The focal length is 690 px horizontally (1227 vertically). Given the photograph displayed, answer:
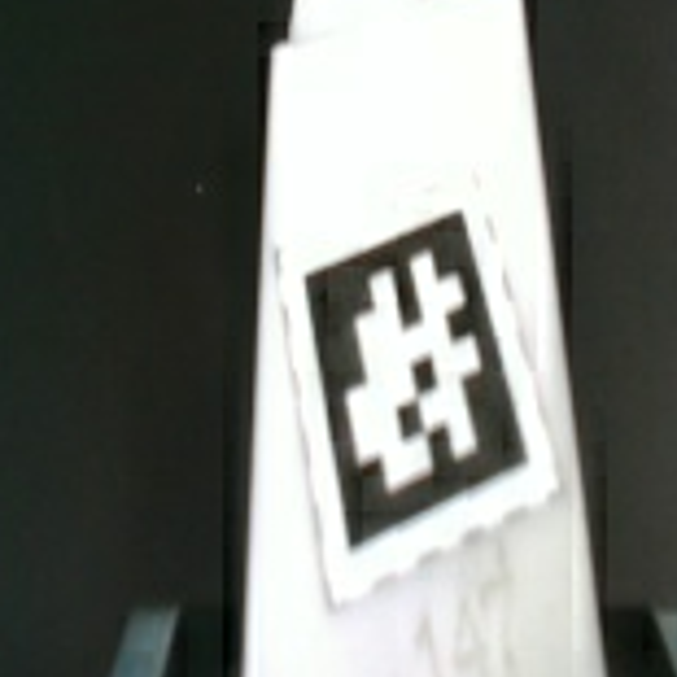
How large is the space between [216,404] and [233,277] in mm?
14

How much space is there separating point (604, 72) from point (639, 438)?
0.153ft

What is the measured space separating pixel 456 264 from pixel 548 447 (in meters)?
0.014

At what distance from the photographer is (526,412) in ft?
0.199

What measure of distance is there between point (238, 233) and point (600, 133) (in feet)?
0.231

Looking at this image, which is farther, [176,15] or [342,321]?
[176,15]

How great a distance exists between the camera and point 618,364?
11.6 centimetres

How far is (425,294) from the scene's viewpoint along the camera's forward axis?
0.069m

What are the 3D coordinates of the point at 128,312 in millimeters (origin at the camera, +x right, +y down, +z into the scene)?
(-36, -3, 119)

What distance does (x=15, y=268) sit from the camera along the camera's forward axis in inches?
4.80

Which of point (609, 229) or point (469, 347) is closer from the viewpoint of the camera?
point (469, 347)

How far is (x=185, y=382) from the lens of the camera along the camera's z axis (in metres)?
0.115

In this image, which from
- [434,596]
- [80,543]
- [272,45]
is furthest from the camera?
[272,45]

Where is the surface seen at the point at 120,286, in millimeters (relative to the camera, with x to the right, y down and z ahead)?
(-38, -5, 121)

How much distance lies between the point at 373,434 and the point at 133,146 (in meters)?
0.081

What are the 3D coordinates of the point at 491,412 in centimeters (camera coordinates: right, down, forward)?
(1.4, 0.4, 6.1)

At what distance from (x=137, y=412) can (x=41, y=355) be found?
1.8 cm

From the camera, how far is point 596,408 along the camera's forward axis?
114mm

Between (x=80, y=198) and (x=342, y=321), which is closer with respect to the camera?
(x=342, y=321)

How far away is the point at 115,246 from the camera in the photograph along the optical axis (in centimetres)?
12.3

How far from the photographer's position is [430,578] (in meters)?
0.058

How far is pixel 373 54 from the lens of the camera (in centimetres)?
7.6

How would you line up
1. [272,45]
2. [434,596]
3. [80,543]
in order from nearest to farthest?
[434,596] < [80,543] < [272,45]
